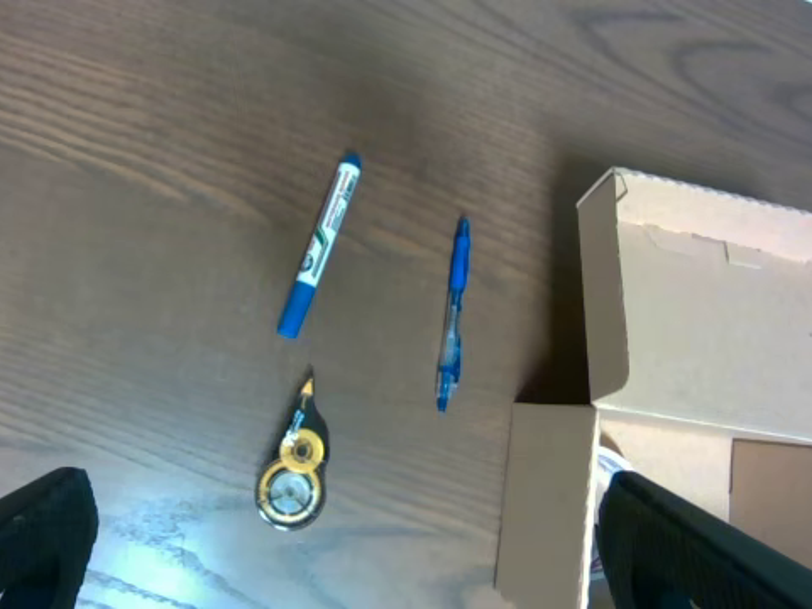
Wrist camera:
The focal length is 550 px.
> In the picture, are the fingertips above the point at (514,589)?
yes
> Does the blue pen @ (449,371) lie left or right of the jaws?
right
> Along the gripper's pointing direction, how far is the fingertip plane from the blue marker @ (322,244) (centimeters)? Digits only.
29.4
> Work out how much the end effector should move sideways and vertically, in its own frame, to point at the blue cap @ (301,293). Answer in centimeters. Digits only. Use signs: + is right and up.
-2.8, -8.8
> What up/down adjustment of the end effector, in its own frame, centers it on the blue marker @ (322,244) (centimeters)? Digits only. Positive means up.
-5.9
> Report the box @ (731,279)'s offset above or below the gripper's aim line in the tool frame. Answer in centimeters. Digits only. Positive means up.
-6.6
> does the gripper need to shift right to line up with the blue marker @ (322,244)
no
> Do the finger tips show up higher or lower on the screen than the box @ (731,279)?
lower
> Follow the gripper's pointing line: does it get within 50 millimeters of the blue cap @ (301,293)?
no
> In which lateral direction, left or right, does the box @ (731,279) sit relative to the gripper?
right
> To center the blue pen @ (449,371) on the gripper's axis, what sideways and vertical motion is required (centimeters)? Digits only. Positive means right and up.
7.7, -14.6
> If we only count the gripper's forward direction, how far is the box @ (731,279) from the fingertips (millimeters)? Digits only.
248
